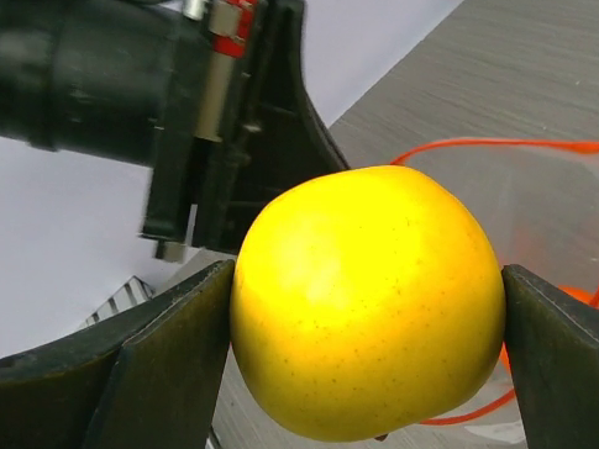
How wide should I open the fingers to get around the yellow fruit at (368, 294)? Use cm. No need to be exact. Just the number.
7

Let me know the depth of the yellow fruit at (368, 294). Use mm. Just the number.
112

